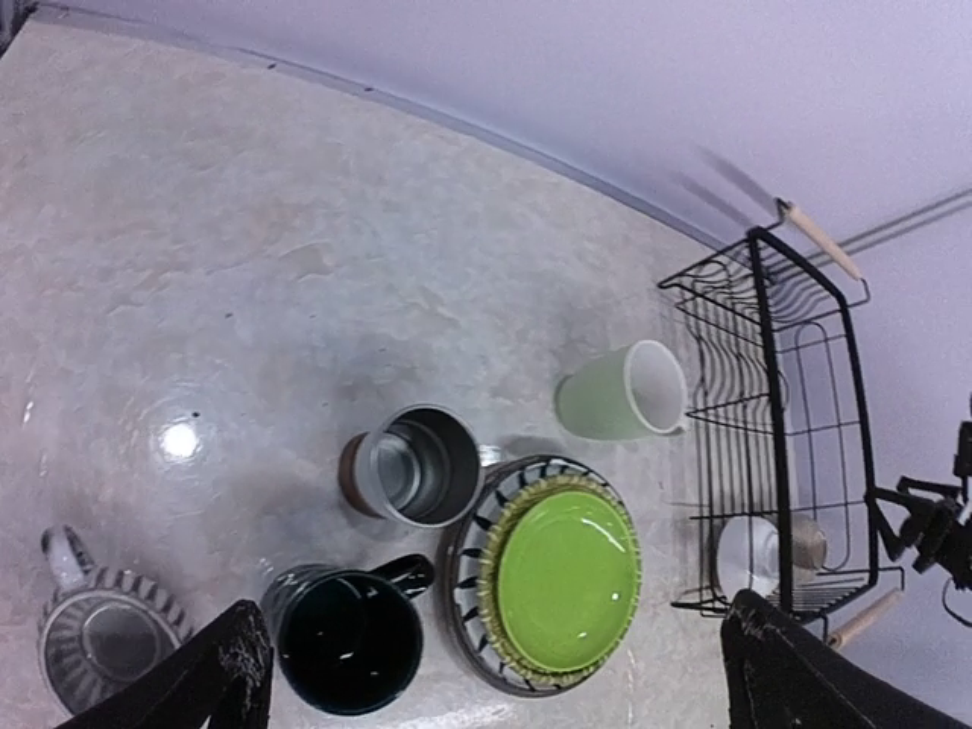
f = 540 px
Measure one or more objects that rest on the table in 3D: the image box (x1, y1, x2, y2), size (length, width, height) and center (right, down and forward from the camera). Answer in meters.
1. stainless steel mug: [339, 406, 483, 529]; [0.078, 0.076, 0.075]; [-0.058, 0.074, 0.364] m
2. light green cup: [554, 340, 688, 440]; [0.083, 0.081, 0.104]; [0.119, 0.032, 0.480] m

